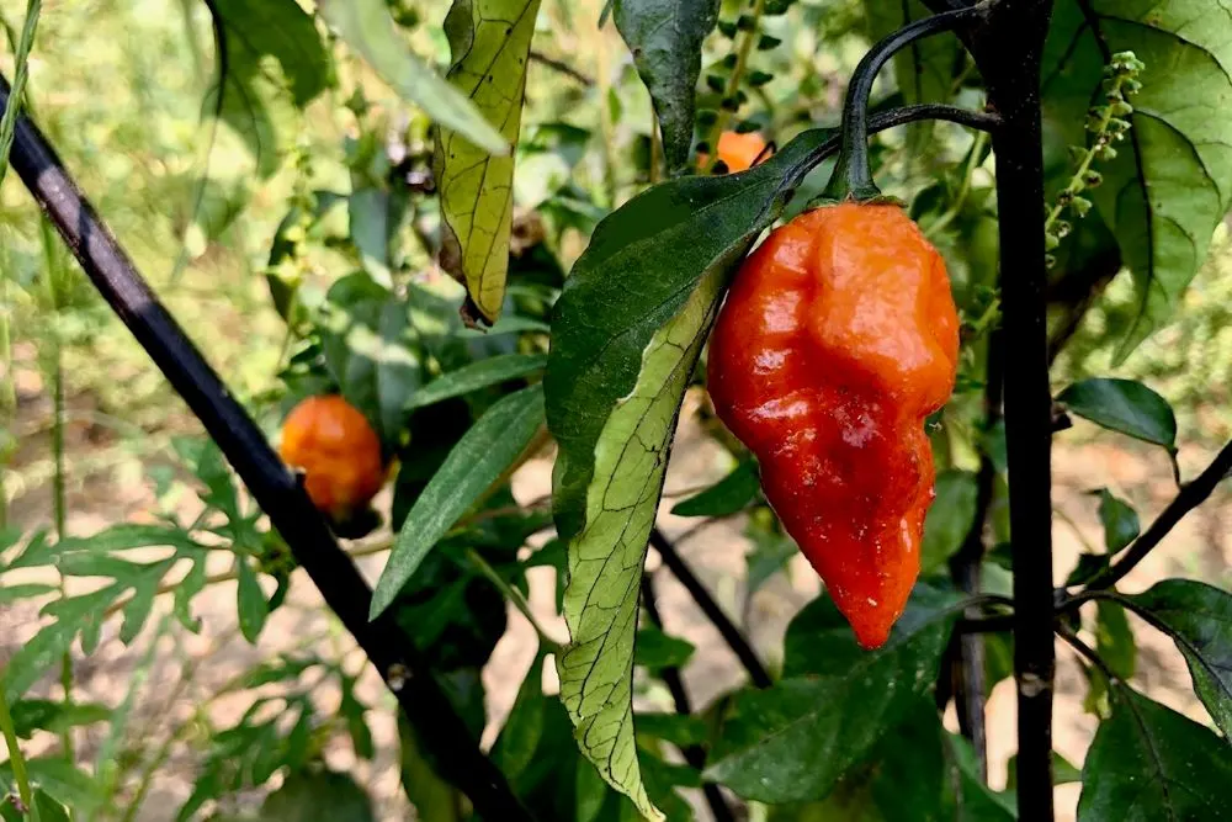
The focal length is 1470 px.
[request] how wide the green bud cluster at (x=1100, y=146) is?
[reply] ~7 mm
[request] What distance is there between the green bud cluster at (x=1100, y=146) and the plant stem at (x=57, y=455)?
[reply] ~237 mm
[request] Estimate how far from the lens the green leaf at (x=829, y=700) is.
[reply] ~299 mm
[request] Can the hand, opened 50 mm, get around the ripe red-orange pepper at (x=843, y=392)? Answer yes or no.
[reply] Yes
